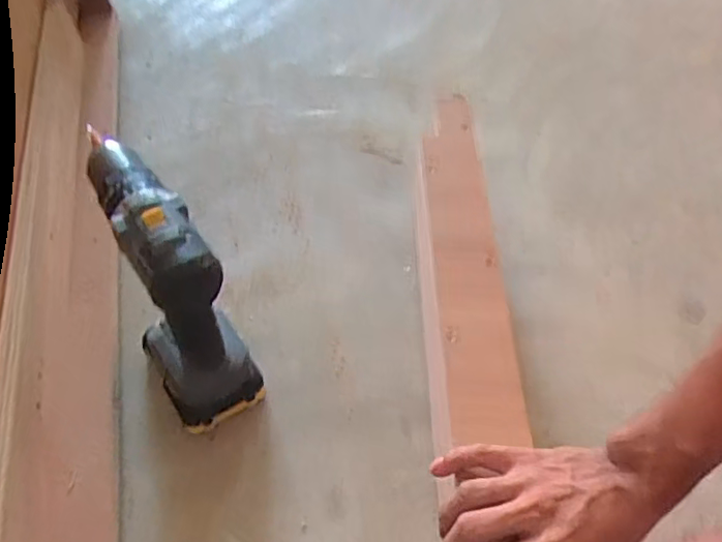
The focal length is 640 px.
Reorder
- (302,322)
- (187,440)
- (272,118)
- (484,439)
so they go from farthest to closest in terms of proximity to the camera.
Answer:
1. (272,118)
2. (302,322)
3. (187,440)
4. (484,439)

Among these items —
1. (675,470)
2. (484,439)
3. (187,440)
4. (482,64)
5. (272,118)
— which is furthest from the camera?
(482,64)

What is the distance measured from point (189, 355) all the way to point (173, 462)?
0.345 feet

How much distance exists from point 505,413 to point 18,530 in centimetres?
36.4

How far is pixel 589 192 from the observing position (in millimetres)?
771

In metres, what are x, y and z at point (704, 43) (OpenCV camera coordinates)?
(0.577, -0.381, 1.069)

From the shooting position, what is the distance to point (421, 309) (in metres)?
0.628

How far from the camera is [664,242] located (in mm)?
737

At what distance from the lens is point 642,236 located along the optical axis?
739 millimetres

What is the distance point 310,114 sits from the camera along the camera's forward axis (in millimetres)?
851

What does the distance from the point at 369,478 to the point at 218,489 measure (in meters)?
0.129

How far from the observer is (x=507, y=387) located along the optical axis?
0.507 meters

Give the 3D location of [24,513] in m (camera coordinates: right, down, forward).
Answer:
(-0.243, 0.175, 0.460)

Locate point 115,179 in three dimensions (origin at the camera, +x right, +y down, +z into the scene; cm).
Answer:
(-17.9, -6.7, 46.4)

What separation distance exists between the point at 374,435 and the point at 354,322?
0.398 feet

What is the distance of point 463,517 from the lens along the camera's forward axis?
16.18 inches

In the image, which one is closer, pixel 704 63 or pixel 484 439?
pixel 484 439

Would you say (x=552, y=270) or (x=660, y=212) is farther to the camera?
(x=660, y=212)

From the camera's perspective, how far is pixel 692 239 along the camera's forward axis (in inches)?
29.55

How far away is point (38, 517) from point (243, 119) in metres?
0.542

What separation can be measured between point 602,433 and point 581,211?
0.897 ft

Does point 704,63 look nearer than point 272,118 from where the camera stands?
No

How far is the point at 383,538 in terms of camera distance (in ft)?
1.718
